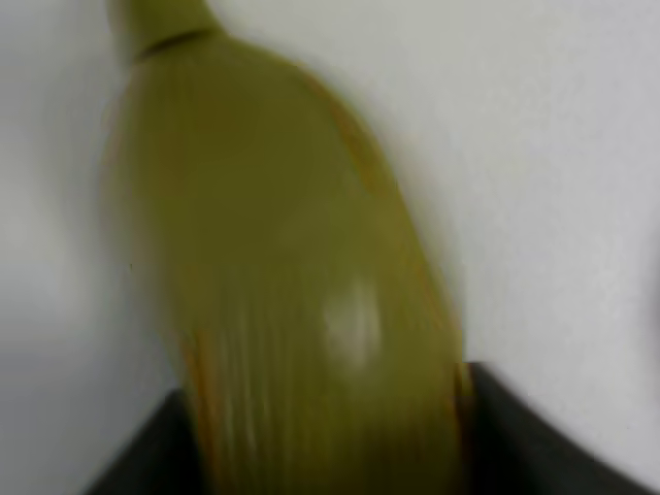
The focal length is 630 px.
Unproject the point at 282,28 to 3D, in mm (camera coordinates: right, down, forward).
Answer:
(-8, -38, 113)

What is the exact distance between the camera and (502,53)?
0.116 meters

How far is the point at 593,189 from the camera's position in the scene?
0.387 feet

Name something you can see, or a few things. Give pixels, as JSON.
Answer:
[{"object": "cob", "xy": [300, 290]}]

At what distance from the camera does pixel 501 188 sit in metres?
0.117

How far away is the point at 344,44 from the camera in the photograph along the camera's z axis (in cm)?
11.4

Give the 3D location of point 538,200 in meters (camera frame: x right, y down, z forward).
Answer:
(0.039, -0.008, 0.117)

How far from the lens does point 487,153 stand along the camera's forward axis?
11.6 cm

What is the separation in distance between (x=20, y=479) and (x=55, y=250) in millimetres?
40

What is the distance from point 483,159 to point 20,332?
0.287 ft

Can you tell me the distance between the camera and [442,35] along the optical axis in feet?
0.377

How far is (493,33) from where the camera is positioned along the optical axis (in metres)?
0.116

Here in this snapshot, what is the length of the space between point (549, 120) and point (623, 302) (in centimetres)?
3.7

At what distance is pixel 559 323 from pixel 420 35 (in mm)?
59

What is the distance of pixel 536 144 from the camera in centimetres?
11.7
